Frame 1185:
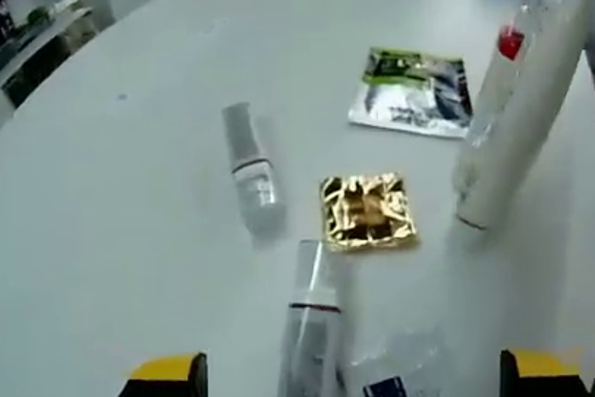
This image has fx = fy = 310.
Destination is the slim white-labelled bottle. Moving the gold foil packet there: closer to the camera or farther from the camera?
closer
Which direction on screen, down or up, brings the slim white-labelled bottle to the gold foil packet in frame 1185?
up
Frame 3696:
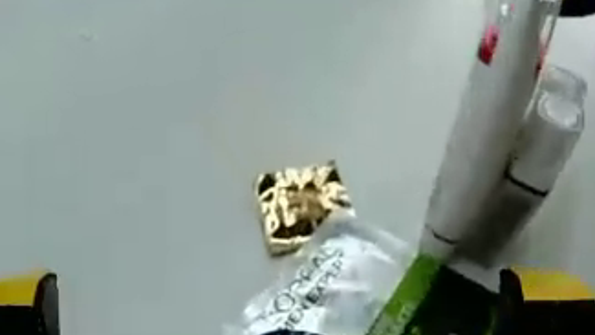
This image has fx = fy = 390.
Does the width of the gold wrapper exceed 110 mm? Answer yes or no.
no
